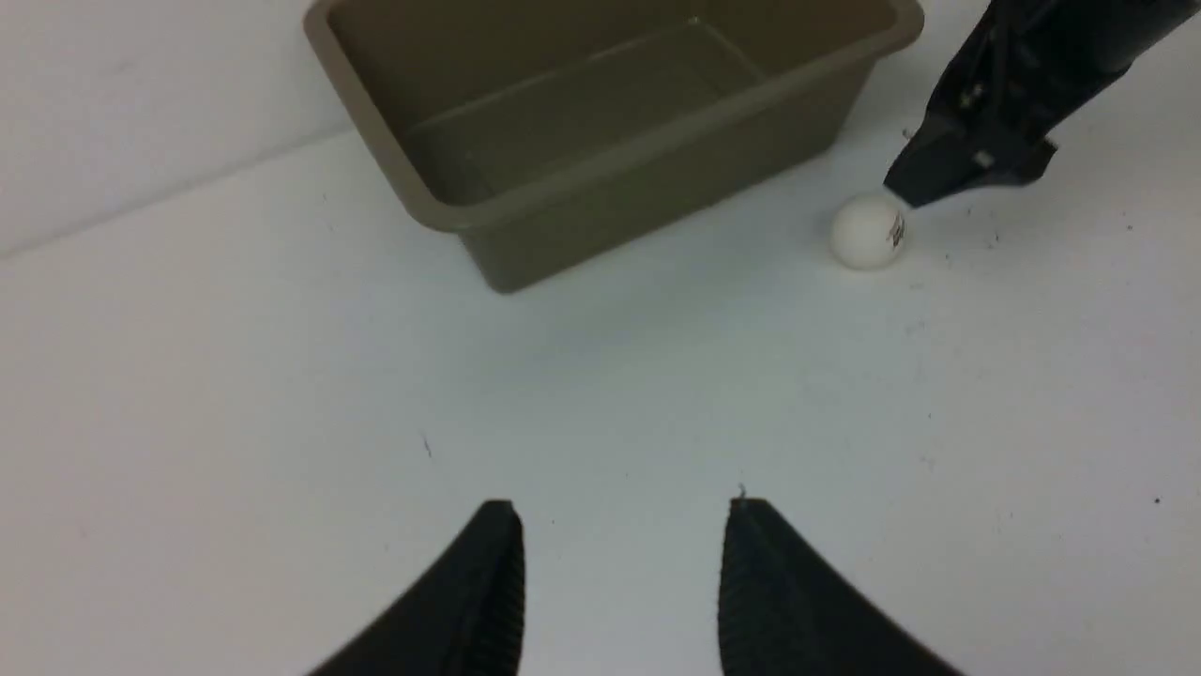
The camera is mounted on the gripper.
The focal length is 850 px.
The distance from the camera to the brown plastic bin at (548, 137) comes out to twenty-two inches.
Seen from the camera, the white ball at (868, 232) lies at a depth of eighteen inches.
